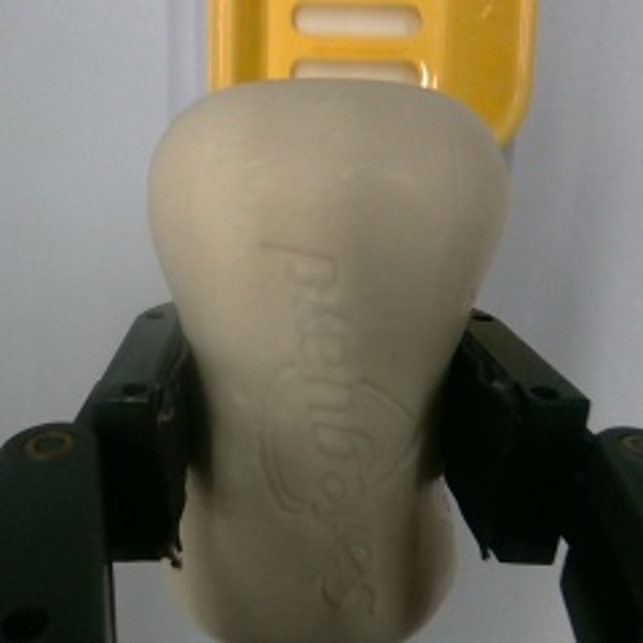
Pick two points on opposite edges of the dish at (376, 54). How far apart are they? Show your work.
True size: about 9.3 cm
Opposite edges: (207, 73), (531, 73)
Apparent size = 531 - 207 = 324 px
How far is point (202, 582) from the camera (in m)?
0.09
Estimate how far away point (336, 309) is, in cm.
6.7
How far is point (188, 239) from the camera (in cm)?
7.0
